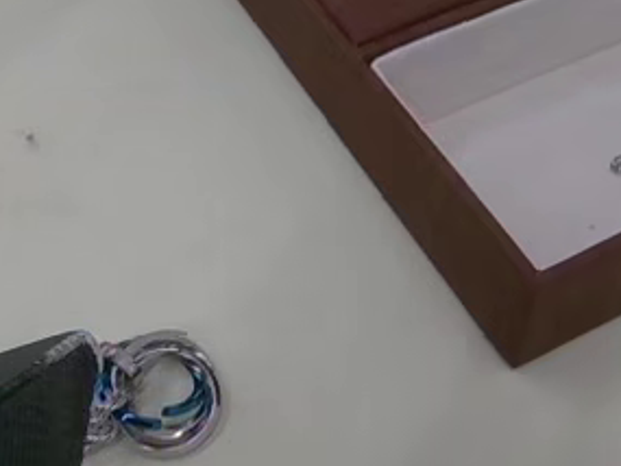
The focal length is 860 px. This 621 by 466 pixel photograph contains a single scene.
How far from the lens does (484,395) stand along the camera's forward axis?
15.4cm

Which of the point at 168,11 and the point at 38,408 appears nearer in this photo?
the point at 38,408

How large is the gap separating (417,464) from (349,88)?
79 millimetres

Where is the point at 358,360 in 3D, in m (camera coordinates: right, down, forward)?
(0.009, 0.024, 0.160)

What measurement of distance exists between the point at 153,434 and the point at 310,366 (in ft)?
0.103

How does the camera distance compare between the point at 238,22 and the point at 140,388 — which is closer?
the point at 140,388

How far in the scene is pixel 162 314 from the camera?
6.61 inches

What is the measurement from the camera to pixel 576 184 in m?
0.181

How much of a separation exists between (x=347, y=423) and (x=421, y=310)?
0.029 metres

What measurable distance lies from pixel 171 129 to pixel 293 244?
45mm

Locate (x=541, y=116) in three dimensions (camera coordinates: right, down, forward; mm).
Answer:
(52, -26, 194)

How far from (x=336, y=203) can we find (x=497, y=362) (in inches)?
1.97

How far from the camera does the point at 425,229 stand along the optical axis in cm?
16.9

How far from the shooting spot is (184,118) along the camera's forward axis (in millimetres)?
203

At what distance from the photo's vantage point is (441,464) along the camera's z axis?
146mm

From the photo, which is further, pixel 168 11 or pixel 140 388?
pixel 168 11

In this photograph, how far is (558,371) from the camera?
15.6 centimetres

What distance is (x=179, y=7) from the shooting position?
9.02 inches

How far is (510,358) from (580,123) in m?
0.065

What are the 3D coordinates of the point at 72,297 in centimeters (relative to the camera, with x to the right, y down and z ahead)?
(-4.8, 1.3, 17.2)

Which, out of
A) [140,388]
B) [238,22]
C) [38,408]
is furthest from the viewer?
[238,22]

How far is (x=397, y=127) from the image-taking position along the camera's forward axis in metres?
0.163

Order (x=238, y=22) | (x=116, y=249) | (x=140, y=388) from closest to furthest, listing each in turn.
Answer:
(x=140, y=388) < (x=116, y=249) < (x=238, y=22)
